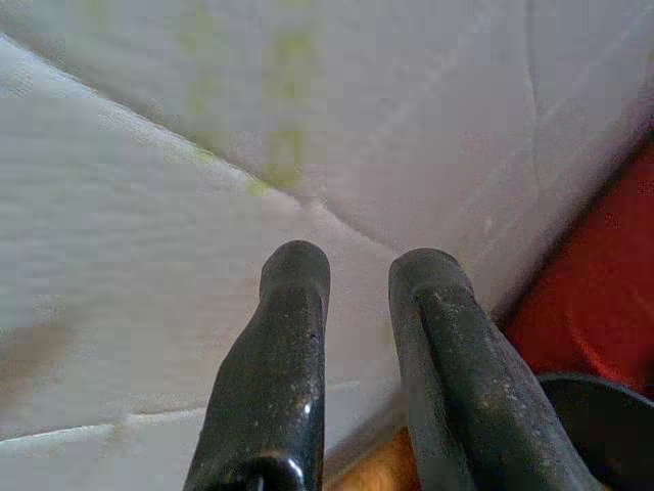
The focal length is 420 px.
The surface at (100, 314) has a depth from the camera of 120 millimetres.
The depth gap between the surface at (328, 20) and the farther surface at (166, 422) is 84 millimetres.
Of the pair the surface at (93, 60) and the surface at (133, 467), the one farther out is the surface at (133, 467).
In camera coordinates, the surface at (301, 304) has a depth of 73 millimetres.
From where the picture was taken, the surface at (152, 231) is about 112 millimetres away.
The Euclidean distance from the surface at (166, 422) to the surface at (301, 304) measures 149 millimetres.
